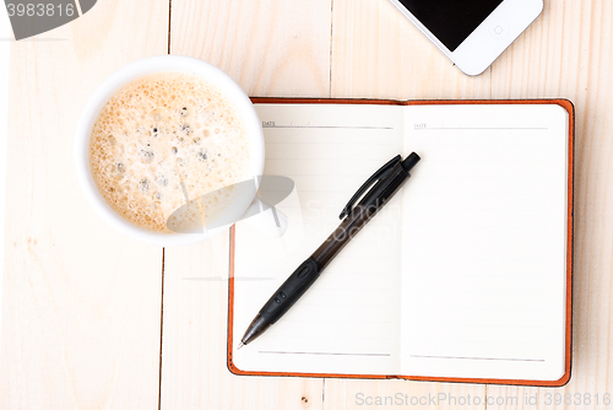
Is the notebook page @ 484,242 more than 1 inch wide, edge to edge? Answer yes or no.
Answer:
Yes
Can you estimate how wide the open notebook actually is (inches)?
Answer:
7.4
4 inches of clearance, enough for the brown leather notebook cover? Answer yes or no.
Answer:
No
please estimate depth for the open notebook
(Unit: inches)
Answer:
14.6
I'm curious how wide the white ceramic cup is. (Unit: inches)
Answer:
3.5
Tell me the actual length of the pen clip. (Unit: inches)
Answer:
1.8
